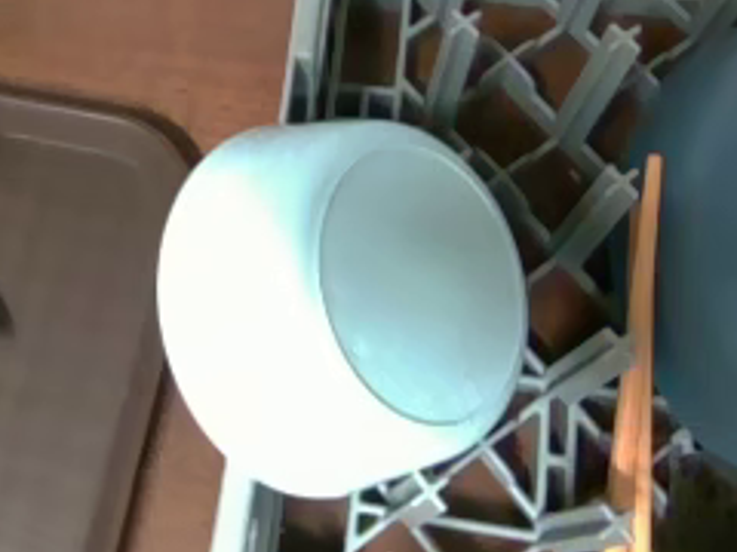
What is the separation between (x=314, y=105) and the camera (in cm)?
35.7

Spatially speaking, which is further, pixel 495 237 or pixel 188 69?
pixel 188 69

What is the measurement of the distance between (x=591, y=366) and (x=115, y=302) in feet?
0.61

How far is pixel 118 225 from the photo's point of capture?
16.44 inches

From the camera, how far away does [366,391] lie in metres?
0.27

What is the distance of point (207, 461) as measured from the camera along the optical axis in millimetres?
395

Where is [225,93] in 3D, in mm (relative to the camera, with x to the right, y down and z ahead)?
(-64, -82, 442)

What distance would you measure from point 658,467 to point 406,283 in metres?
0.15

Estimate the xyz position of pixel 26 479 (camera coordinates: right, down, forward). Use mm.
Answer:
(-135, 82, 385)

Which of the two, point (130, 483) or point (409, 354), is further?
point (130, 483)

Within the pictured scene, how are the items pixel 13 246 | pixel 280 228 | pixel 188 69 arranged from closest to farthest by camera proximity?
pixel 280 228
pixel 13 246
pixel 188 69

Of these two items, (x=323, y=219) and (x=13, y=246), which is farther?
(x=13, y=246)

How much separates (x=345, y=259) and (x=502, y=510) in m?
0.15

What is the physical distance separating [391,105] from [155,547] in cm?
20.4

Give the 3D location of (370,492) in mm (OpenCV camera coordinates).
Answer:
(-1, 79, 383)

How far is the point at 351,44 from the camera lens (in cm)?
44.9

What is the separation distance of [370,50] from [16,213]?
173mm

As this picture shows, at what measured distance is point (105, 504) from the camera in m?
0.39

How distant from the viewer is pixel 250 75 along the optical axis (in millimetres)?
445

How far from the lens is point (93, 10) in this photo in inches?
17.69

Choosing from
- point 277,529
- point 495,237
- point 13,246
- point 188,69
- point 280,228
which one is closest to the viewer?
point 280,228

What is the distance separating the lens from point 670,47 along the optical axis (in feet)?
1.49

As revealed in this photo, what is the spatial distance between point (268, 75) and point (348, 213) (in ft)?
0.61
